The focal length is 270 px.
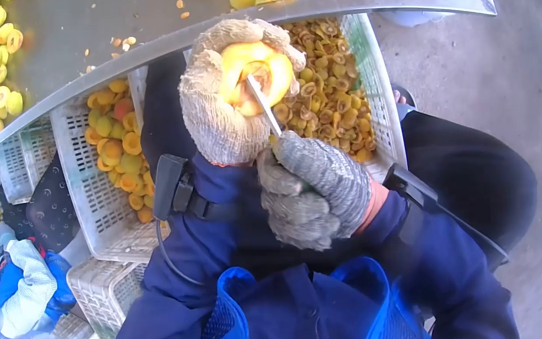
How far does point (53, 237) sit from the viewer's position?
719mm

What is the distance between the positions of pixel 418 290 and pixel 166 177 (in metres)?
0.32

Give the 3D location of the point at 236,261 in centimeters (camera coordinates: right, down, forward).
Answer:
(-4.6, 12.8, 35.8)

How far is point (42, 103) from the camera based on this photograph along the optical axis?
1.247ft

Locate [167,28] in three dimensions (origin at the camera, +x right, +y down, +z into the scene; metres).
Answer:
(-0.151, -0.221, 0.353)

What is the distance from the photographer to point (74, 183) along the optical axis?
26.08 inches

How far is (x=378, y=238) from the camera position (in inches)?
10.50

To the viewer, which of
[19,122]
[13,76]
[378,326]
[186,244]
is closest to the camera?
[378,326]

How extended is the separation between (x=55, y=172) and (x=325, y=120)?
2.882ft

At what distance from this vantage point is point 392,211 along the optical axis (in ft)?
0.84

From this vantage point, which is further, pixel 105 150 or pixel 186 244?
pixel 105 150

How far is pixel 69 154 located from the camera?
653 mm

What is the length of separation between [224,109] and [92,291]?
84.3cm

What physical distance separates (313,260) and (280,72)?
0.26 m

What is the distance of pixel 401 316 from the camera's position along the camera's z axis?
22.8 cm

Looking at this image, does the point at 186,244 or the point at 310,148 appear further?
the point at 186,244

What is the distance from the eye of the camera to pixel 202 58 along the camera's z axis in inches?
7.59

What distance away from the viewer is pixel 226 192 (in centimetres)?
27.4

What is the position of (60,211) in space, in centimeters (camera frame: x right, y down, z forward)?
(-76.0, 14.6, 75.3)

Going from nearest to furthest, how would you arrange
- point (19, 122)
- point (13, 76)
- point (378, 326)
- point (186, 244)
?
point (378, 326), point (186, 244), point (19, 122), point (13, 76)

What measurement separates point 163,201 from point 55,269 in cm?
91.1

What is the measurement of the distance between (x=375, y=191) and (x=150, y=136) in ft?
1.28
